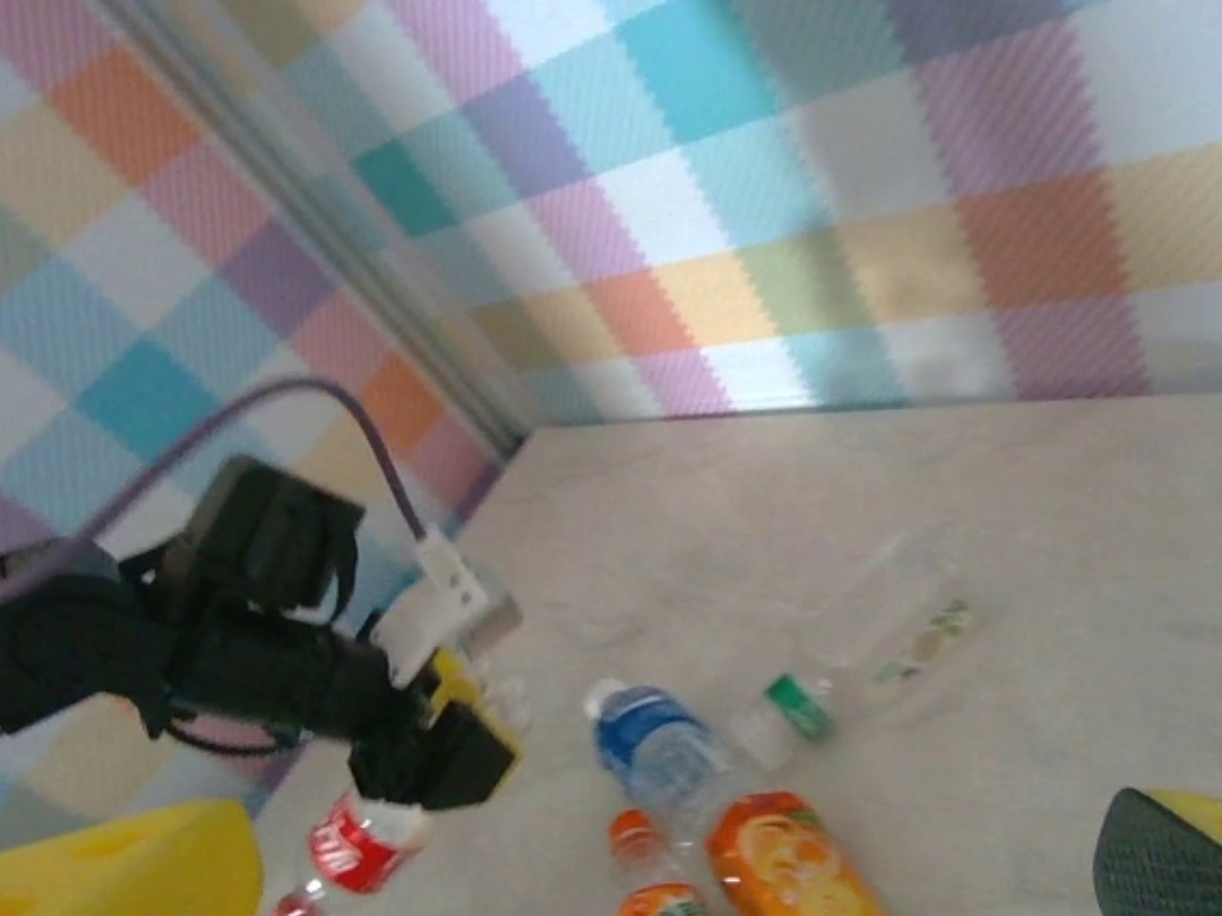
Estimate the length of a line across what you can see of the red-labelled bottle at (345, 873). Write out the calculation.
Physical size ≈ 5.2 cm
Edges: (309, 837), (367, 895)
Size in the image = √((367 − 309)² + (895 − 837)²) = 82 px
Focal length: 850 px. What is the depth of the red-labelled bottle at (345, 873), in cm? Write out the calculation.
Distance = focal length × physical size / size in the image = 850 × 5.2 / 82 = 53.9 cm
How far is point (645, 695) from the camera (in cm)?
53.6
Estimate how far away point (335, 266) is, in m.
0.869
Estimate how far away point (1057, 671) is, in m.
0.470
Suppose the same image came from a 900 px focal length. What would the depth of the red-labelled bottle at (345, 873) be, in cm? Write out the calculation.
Distance = focal length × physical size / size in the image = 900 × 5.2 / 82 = 57.1 cm
